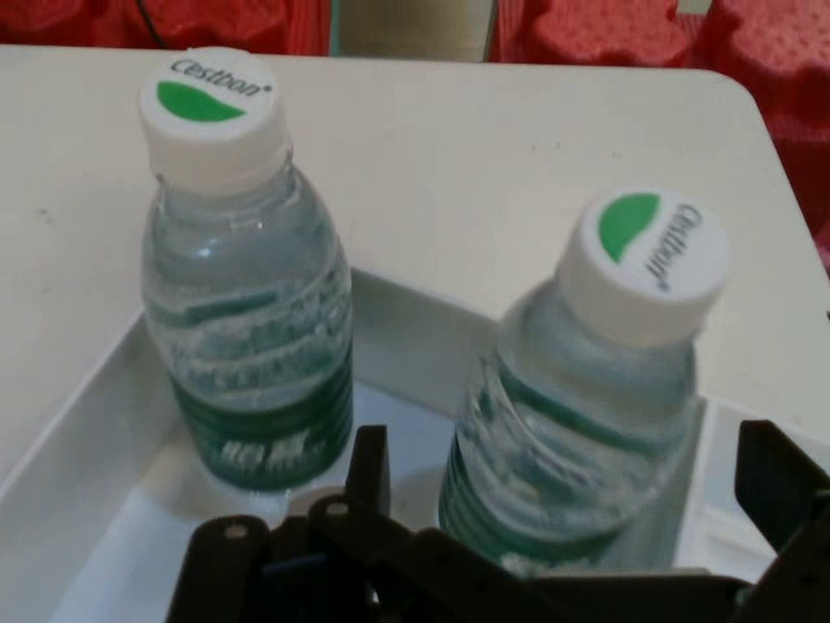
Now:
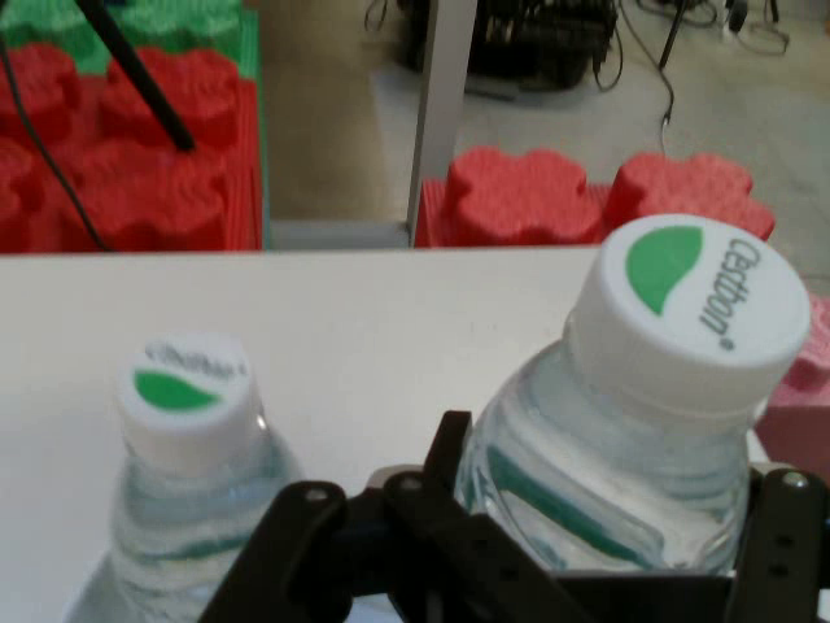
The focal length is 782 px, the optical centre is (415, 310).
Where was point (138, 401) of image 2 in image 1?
[158, 109]
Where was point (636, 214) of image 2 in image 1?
[727, 46]
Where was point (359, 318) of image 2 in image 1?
[417, 129]
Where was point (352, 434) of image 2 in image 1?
[401, 241]
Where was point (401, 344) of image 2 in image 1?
[458, 158]
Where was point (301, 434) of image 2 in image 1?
[350, 236]
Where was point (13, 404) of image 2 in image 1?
[71, 185]
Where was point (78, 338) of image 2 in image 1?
[135, 128]
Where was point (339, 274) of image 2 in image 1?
[399, 83]
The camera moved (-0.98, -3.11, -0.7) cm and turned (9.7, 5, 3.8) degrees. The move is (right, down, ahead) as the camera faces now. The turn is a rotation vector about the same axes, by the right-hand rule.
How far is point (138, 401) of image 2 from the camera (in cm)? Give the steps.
Match in image 1: (158, 109)
Lens distortion: small
With the camera's turn undone = (158, 109) rotated by (-9.7, -5, -3.8) degrees = (79, 261)
Shift in y = 261 - 401 = -140 px
Pixels from centre = 261 - 310 = -49 px
Depth = (focal length · move down - pixels from centre · move ahead) / shift = (782 · (-3.11) - (-49) · (-0.7)) / (-140) = (-2432.02 - 34.3) / (-140) = -2466.32 / (-140) = 17.6 cm
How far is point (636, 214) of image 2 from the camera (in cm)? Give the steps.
Match in image 1: (727, 46)
Lens distortion: small
With the camera's turn undone = (727, 46) rotated by (-9.7, -5, -3.8) degrees = (627, 176)
Shift in y = 176 - 214 = -38 px
Pixels from centre = 176 - 310 = -134 px
Depth = (focal length · move down - pixels from centre · move ahead) / shift = (782 · (-3.11) - (-134) · (-0.7)) / (-38) = (-2432.02 - 93.8) / (-38) = -2525.82 / (-38) = 66.5 cm
